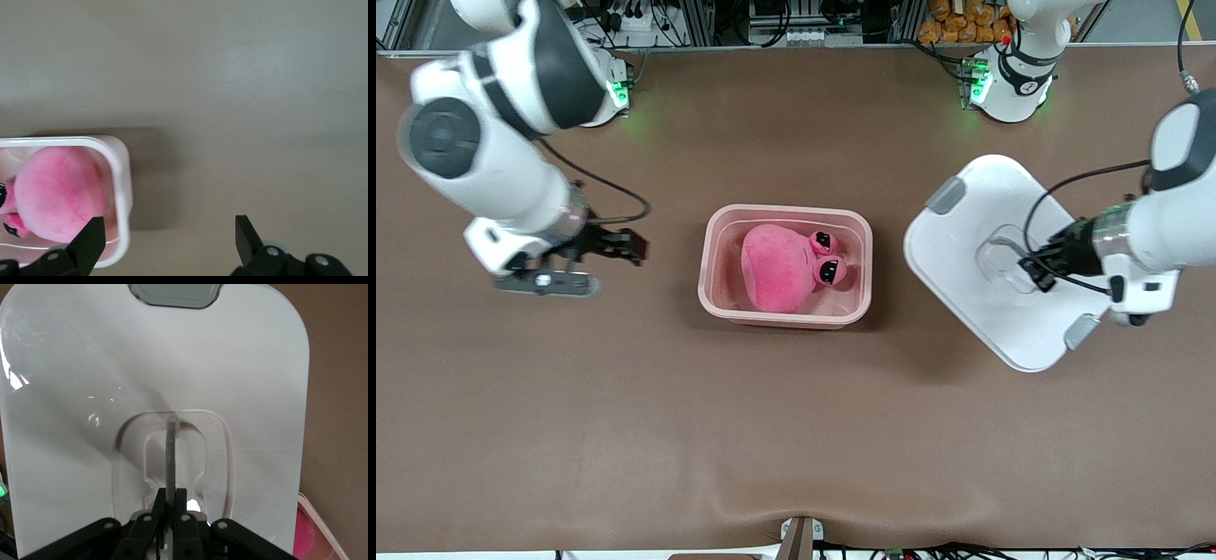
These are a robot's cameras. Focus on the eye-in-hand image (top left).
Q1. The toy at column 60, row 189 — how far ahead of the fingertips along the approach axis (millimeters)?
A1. 198 mm

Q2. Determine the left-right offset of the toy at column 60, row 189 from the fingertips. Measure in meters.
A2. left 0.19 m

